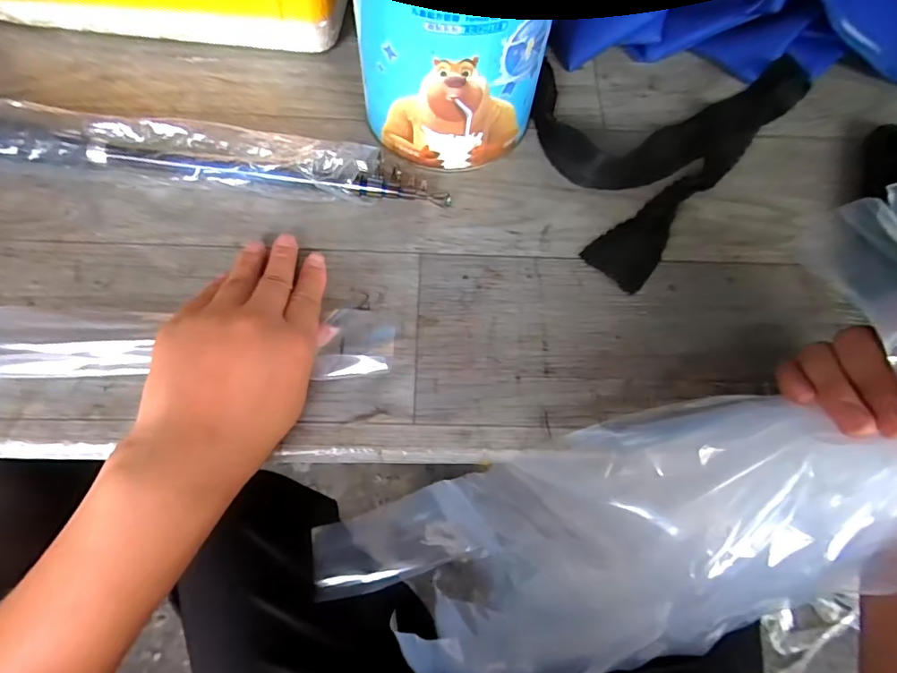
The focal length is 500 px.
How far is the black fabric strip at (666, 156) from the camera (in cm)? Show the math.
Opposite edges: (536, 87), (811, 86)
Actual size ≈ 20.8 cm
Size in the image = √((811 - 536)² + (87 - 86)²) = 275 px
Depth = focal length × actual size / size in the image = 500 × 20.8 / 275 = 37.8 cm
